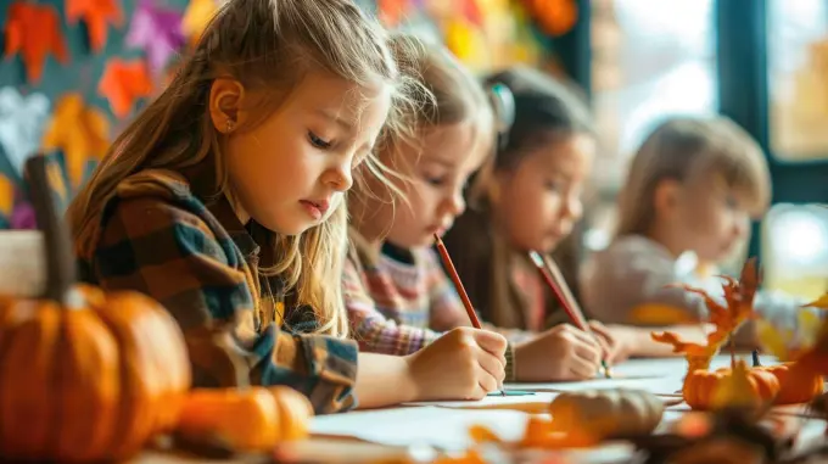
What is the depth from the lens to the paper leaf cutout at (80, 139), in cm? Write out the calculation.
Opposite edges: (108, 121), (67, 172)
Actual size across the view ≈ 12.7 cm
Size in the image = √((108 - 67)² + (172 - 121)²) = 65 px
Focal length ≈ 1030 px
Depth = focal length · actual size / size in the image = 1030 · 12.7 / 65 = 201.2 cm
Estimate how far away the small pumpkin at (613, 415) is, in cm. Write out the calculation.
Opposite edges: (551, 417), (664, 408)
Actual size across the view ≈ 8.7 cm
Size in the image = √((664 - 551)² + (417 - 408)²) = 113 px
Depth = focal length · actual size / size in the image = 1030 · 8.7 / 113 = 79.3 cm
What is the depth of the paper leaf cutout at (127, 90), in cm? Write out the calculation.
Opposite edges: (121, 58), (121, 118)
Actual size across the view ≈ 12.1 cm
Size in the image = 118 - 58 = 60 px
Depth = focal length · actual size / size in the image = 1030 · 12.1 / 60 = 207.7 cm
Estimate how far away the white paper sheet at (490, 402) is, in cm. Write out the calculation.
Opposite edges: (404, 404), (546, 408)
Actual size across the view ≈ 14.2 cm
Size in the image = √((546 - 404)² + (408 - 404)²) = 142 px
Depth = focal length · actual size / size in the image = 1030 · 14.2 / 142 = 103.0 cm
